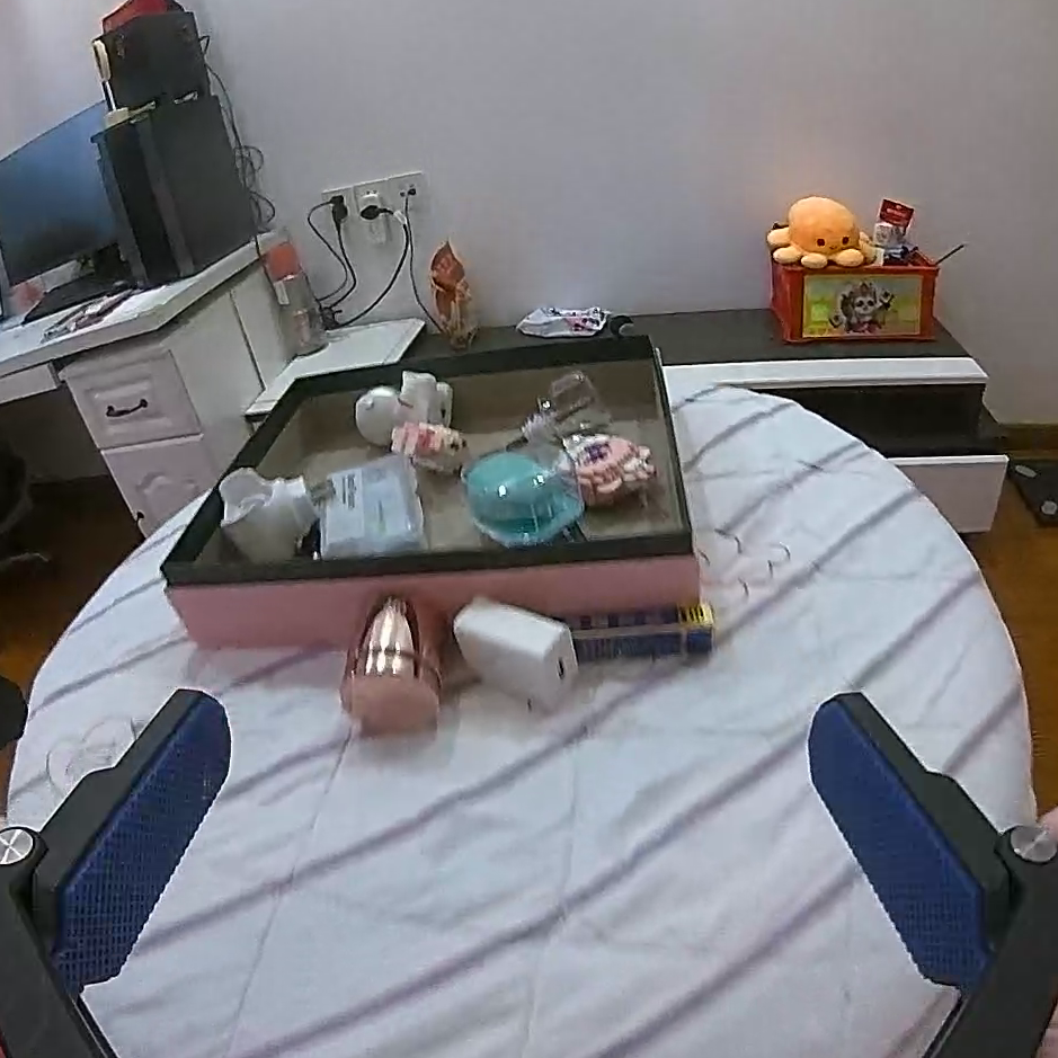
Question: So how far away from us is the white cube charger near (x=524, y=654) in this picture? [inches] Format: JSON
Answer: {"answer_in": 11.4}

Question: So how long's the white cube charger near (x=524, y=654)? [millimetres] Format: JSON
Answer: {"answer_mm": 59}

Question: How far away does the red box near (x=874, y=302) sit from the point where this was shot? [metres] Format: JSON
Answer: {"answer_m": 1.192}

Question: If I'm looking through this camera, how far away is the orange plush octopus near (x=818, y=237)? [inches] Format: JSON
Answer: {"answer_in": 45.6}

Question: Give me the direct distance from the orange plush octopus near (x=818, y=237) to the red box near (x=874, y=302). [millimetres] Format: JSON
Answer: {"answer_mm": 174}

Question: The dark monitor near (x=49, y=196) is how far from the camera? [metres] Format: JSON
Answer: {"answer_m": 1.348}

